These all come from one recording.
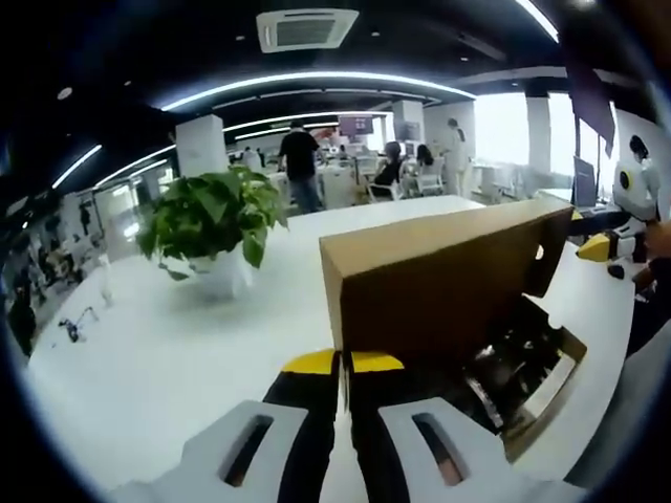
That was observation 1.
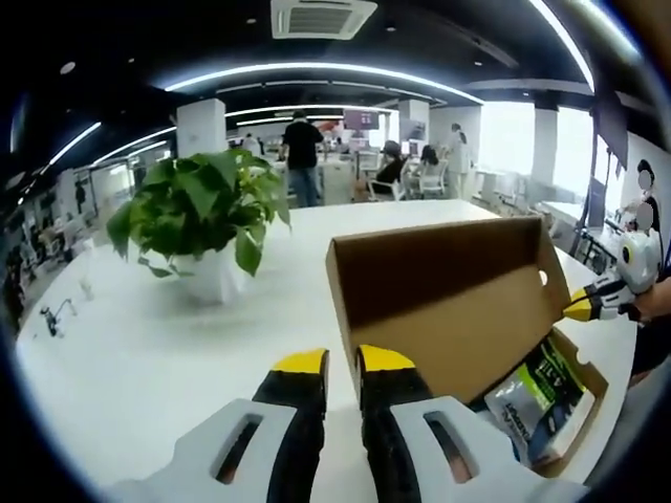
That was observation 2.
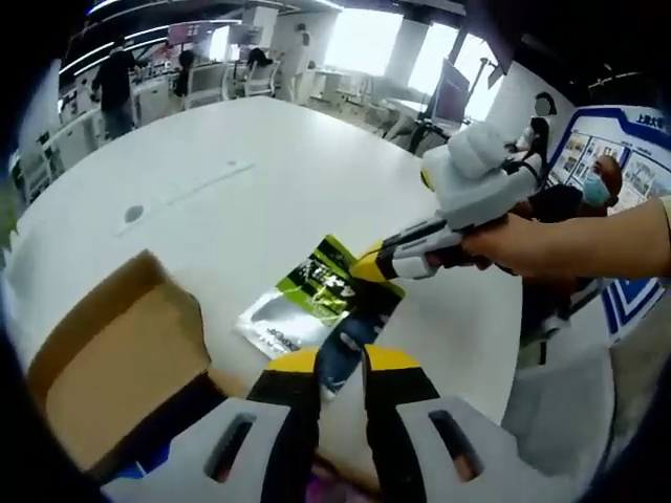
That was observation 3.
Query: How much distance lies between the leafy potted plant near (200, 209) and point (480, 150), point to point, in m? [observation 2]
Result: 5.89 metres
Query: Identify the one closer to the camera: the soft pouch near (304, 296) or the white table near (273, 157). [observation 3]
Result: the soft pouch
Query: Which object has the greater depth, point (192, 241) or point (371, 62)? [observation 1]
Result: point (371, 62)
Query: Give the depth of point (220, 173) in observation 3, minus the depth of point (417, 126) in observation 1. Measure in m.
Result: -3.07 metres
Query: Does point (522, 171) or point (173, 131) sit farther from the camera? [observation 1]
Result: point (173, 131)
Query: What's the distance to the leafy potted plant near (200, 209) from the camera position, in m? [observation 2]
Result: 0.23 metres
